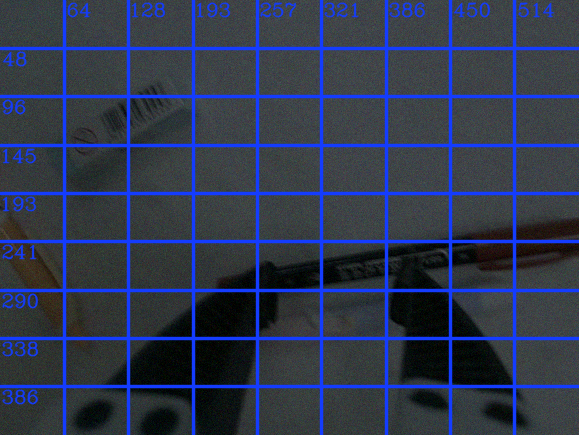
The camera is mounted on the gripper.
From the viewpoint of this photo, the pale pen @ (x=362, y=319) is 16 cm away.
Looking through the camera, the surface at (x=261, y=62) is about 16 cm away.
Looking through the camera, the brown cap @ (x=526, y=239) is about 15 cm away.
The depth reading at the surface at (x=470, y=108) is 15 cm.
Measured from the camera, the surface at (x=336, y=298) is 17 cm away.
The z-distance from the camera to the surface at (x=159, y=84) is 15 cm.
